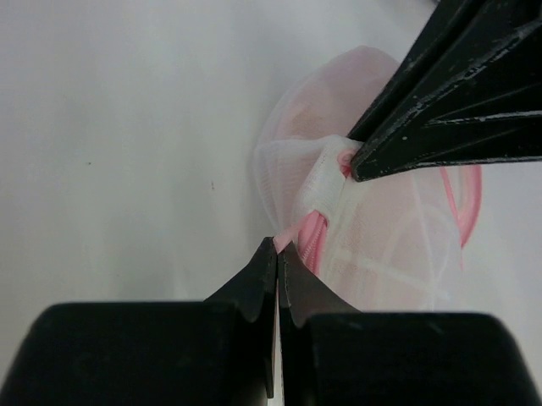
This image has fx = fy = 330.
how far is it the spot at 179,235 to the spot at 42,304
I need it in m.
0.090 metres
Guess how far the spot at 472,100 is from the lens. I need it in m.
0.114 metres
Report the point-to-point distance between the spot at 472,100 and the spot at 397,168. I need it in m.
0.038 metres
